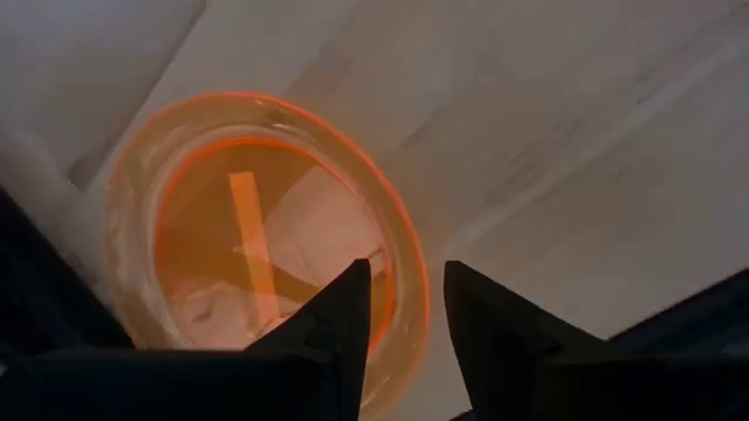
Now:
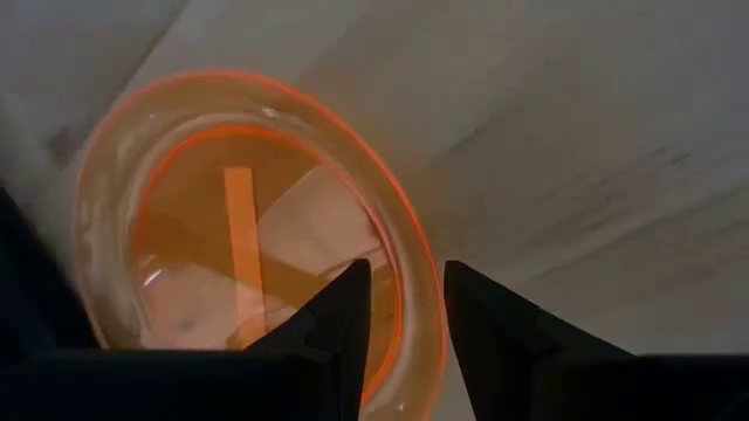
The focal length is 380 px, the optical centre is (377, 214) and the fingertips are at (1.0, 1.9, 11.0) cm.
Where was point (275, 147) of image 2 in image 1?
[271, 152]
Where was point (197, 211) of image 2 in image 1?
[208, 215]
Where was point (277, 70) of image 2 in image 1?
[268, 86]
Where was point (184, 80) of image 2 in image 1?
[189, 102]
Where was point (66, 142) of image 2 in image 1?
[83, 170]
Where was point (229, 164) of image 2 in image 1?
[234, 170]
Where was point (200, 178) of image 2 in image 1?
[209, 186]
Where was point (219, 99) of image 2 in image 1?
[220, 116]
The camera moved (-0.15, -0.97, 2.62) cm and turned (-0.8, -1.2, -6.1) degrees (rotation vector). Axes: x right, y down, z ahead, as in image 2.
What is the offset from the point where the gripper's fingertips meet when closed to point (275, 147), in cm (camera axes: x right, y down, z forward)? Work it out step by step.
Same point in image 1: (271, 152)
Lens distortion: small
With the camera's turn undone = (271, 152) rotated by (0.8, 1.2, 6.1) degrees = (287, 136)
Disparity in x = 287 - 275 = 12 px
Pixels from centre = 287 - 377 = -90 px
Depth = (focal length * move right - pixels from centre * move ahead) / disparity = (380 * (-0.15) - (-90) * 2.62) / 12 = (-57 - (-235.8)) / 12 = 178.8 / 12 = 14.9 cm
Right of the camera = (x - centre x) * depth / focal length = (275 - 377) * 14.9 / 380 = -4.0 cm
Down from the camera = (y - centre y) * depth / focal length = (147 - 214) * 14.9 / 380 = -2.6 cm
From the fingertips = (right, down, depth) - fingertips = (-4.0, -2.6, 14.9) - (1.0, 1.9, 11.0) = (-5.0, -4.5, 3.9) cm
Between the fingers? no
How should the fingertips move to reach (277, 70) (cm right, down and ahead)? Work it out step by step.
Same point in image 1: (268, 86)
Lens distortion: small
With the camera's turn undone = (268, 86) rotated by (0.8, 1.2, 6.1) degrees = (290, 70)
Disparity in x = 290 - 277 = 13 px
Pixels from centre = 290 - 377 = -87 px
Depth = (focal length * move right - pixels from centre * move ahead) / disparity = (380 * (-0.15) - (-87) * 2.62) / 13 = (-57 - (-227.94)) / 13 = 170.94 / 13 = 13.1 cm
Right of the camera = (x - centre x) * depth / focal length = (277 - 377) * 13.1 / 380 = -3.4 cm
Down from the camera = (y - centre y) * depth / focal length = (70 - 214) * 13.1 / 380 = -5.0 cm
From the fingertips = (right, down, depth) - fingertips = (-3.4, -5.0, 13.1) - (1.0, 1.9, 11.0) = (-4.4, -6.9, 2.1) cm
Between the fingers? no
